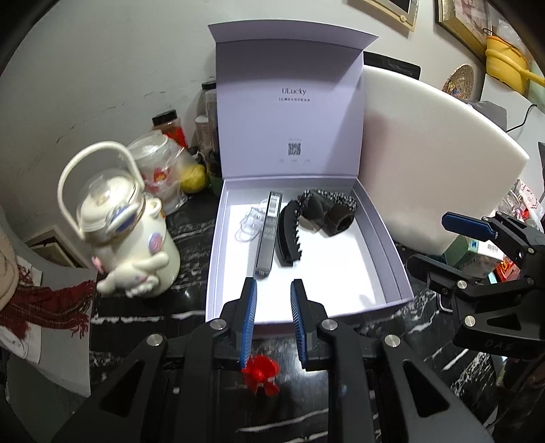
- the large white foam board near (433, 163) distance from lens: 210 mm
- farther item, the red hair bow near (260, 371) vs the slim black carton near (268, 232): the slim black carton
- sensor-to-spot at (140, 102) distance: 346 mm
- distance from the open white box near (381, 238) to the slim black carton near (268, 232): 157 mm
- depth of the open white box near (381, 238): 264 mm
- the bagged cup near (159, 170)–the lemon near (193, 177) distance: 75 mm
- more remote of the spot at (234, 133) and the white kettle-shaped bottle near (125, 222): the spot at (234, 133)
